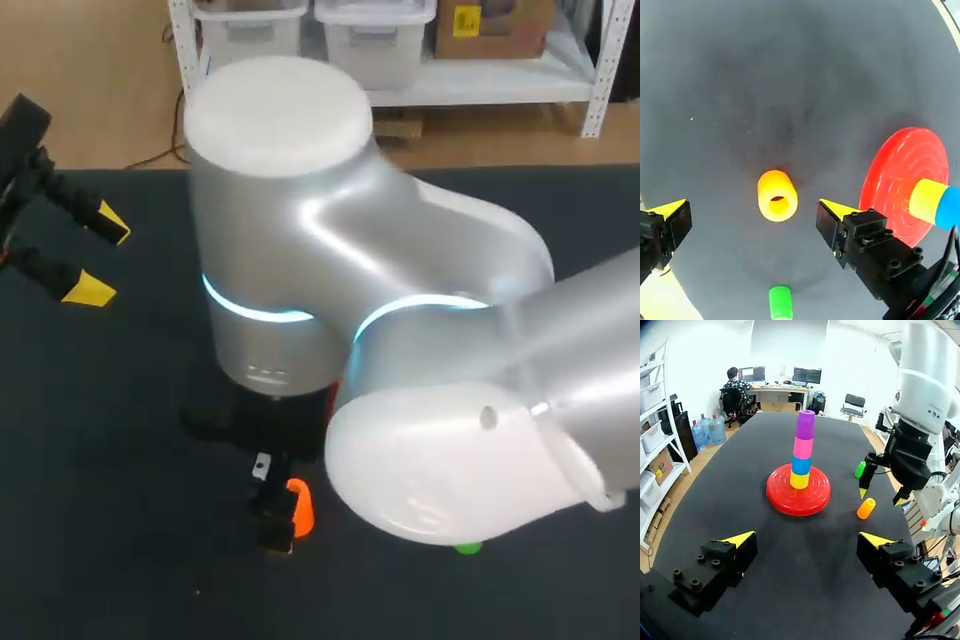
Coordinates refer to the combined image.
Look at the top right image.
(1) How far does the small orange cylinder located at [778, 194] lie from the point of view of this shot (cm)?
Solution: About 11.4 cm
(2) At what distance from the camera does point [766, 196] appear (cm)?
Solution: About 11.3 cm
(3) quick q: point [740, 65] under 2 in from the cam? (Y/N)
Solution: N
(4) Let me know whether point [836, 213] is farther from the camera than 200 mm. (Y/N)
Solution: N
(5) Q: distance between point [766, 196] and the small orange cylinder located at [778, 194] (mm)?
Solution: About 8 mm
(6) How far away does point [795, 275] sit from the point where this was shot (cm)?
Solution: About 18.4 cm
